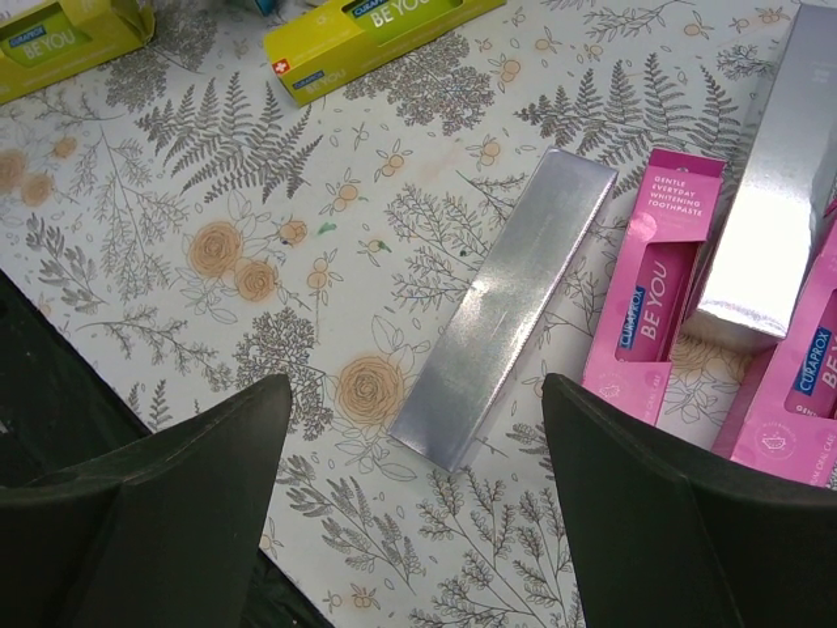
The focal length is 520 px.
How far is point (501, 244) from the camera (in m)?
0.254
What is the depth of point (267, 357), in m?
0.316
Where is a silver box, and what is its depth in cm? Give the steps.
Pixel: (468, 365)
Edges: (421, 453), (583, 158)
Size in pixels = √((583 - 421)² + (453 - 158)²) = 337 px
Actual size ≈ 16.4 cm
Distance = focal length × actual size / size in pixels = 520 × 16.4 / 337 = 25.3 cm
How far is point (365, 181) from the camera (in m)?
0.331
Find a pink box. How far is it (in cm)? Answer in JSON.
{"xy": [629, 366], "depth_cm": 23.8}
